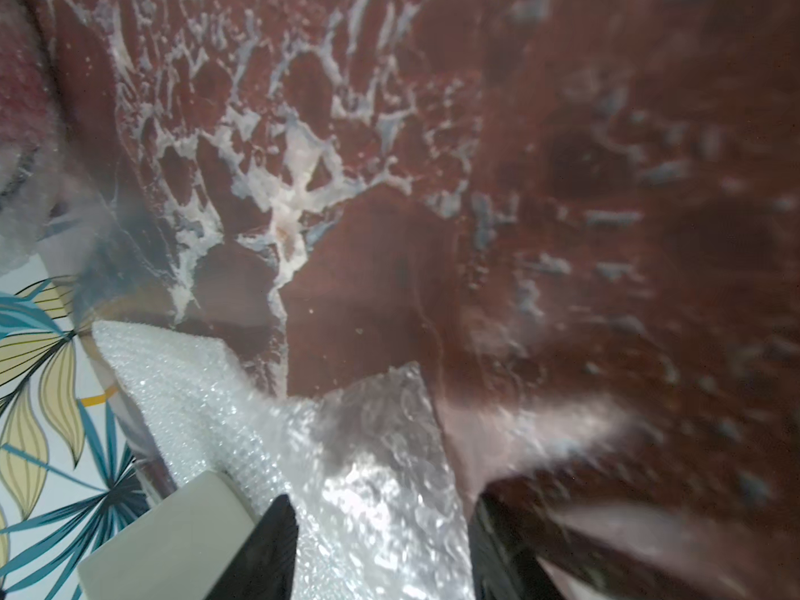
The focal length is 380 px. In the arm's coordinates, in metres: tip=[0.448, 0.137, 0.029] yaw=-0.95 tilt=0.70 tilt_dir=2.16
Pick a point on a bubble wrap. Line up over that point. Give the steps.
Bubble wrap: pixel (376, 491)
Spot straight below the gripper: (421, 470)
Gap right in the image: about -0.016 m
Gap up in the image: about -0.021 m
Image right, in the arm's axes = (cos(yaw), sin(yaw)) = (cos(-0.95), sin(-0.95)) = (0.582, -0.813)
Image up, in the arm's axes = (-sin(yaw), cos(yaw)) = (0.813, 0.582)
Move = gap right * image right + gap up * image up = -0.016 * (0.582, -0.813) + (-0.021) * (0.813, 0.582) = (-0.026, 0.001) m
Goal = tip + move = (0.448, 0.137) + (-0.026, 0.001) = (0.422, 0.138) m
Distance to move = sqrt((-0.026)^2 + 0.001^2) = 0.026 m
Lined up before the move (within 0.02 m)? 0.026 >= 0.02, so no
